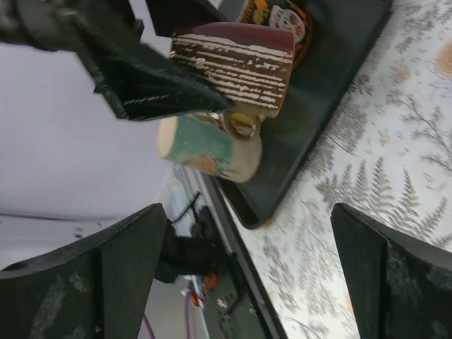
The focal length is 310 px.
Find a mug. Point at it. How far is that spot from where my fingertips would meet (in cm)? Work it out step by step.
Where the fingertips would meet: pixel (248, 210), depth ≈ 14.9 cm
Mug: pixel (195, 144), depth ≈ 42.0 cm
Forward = object depth − fingertip depth = 42.0 − 14.9 = 27.1 cm
Right of the fingertips ≈ -7.4 cm
Down from the fingertips ≈ -5.6 cm
Total distance = √(forward² + right² + down²) = √(27.1² + (-7.4)² + (-5.6)²) = 28.6 cm
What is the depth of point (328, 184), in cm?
35.4
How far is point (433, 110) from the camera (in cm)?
27.5
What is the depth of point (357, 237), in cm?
11.6
